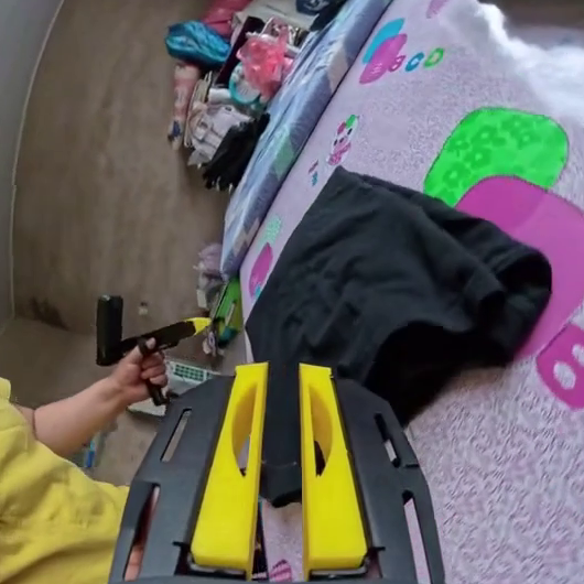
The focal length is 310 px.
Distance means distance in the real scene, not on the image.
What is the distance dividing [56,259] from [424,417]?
136.89 inches

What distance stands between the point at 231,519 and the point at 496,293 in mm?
177

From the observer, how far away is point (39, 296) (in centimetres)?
274.6

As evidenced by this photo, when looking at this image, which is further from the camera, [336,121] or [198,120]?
[198,120]

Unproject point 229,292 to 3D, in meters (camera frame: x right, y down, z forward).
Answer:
(-0.589, -0.004, 2.954)

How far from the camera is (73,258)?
105.77 inches

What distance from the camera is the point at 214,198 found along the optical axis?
2779 mm

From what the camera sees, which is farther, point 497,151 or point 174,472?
point 497,151

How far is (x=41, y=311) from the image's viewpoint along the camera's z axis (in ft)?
9.28

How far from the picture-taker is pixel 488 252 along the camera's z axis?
188mm

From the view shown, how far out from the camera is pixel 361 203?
34.1cm

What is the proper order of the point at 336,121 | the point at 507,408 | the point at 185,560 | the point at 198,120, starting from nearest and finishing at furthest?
the point at 185,560
the point at 507,408
the point at 336,121
the point at 198,120

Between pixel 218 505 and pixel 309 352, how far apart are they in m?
0.26

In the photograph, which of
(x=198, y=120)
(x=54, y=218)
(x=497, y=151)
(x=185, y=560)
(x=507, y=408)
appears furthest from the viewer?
(x=54, y=218)

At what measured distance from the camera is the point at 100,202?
2528 mm

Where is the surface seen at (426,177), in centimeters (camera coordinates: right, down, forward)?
(13.3, -11.8, 29.4)

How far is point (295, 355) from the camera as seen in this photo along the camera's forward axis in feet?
1.11

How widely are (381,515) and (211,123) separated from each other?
1.94 meters

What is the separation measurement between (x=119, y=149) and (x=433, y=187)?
286.0 cm

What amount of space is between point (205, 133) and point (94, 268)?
196.6 cm

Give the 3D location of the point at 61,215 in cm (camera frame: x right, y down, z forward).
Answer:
(-211.8, -85.0, 246.2)

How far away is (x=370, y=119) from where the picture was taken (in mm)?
464

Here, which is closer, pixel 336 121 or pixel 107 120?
pixel 336 121
